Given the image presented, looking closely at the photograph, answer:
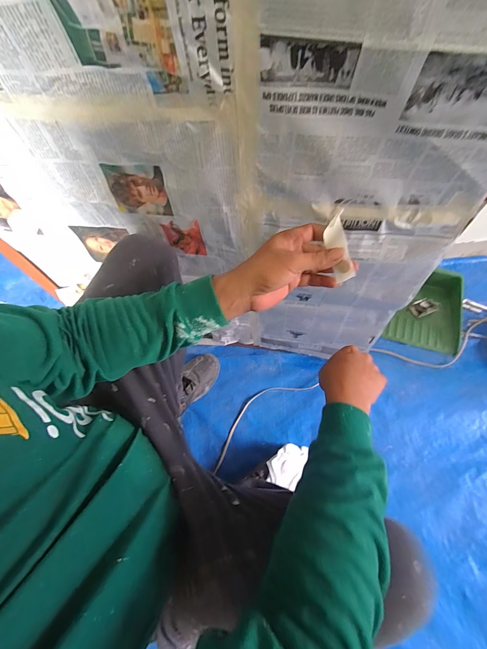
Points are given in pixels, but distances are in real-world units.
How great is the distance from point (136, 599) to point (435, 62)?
0.544m

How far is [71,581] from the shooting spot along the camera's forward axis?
18.0 cm

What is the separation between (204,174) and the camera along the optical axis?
0.411 m

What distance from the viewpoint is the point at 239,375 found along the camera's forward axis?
900 millimetres

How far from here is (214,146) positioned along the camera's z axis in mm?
379

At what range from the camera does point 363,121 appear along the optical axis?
0.331 meters

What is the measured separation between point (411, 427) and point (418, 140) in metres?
0.745

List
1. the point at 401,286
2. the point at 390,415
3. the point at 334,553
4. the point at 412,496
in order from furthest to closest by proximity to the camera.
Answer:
1. the point at 390,415
2. the point at 412,496
3. the point at 401,286
4. the point at 334,553

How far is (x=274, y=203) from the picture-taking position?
44.2cm

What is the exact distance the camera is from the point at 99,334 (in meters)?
0.357

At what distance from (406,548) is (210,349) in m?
0.740

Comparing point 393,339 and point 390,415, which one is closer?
point 390,415

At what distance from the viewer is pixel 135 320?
364 millimetres

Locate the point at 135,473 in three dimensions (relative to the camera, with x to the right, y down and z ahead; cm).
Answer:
(-12.5, 17.5, 31.5)

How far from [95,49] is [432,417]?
102.1 centimetres

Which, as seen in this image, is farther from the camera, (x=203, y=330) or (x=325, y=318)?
(x=325, y=318)

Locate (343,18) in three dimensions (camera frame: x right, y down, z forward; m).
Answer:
(0.084, -0.254, 0.266)

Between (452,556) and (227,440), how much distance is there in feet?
2.057

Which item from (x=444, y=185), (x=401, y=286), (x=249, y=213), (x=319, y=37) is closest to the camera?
(x=319, y=37)

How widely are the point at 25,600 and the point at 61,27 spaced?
1.553 feet

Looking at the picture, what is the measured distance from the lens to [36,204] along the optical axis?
20.05 inches

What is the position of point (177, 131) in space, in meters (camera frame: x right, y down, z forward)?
(-0.081, -0.229, 0.373)

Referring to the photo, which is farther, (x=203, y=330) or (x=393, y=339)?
(x=393, y=339)
